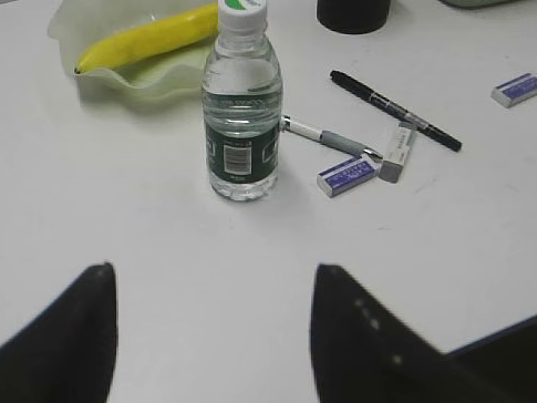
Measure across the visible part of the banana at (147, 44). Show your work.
True size ≈ 3.1 cm
Opposite edges: (142, 26), (151, 55)
Apparent size = sqrt((151 - 142)^2 + (55 - 26)^2) = 30 px
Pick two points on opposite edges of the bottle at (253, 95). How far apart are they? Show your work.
True size ≈ 5.5 cm
Opposite edges: (203, 95), (281, 95)
Apparent size = 281 - 203 = 78 px
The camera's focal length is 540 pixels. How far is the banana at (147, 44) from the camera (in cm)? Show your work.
Distance from the camera = focal length * true size / apparent size = 540 * 3.1 / 30 = 55.8 cm
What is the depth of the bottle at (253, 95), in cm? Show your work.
Distance from the camera = focal length * true size / apparent size = 540 * 5.5 / 78 = 38.1 cm
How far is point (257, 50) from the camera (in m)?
0.353
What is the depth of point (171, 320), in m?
0.380
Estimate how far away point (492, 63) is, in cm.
54.5
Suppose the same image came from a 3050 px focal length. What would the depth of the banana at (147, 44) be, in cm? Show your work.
Distance from the camera = focal length * true size / apparent size = 3050 * 3.1 / 30 = 315.2 cm
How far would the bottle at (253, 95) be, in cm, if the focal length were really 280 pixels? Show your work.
Distance from the camera = focal length * true size / apparent size = 280 * 5.5 / 78 = 19.7 cm
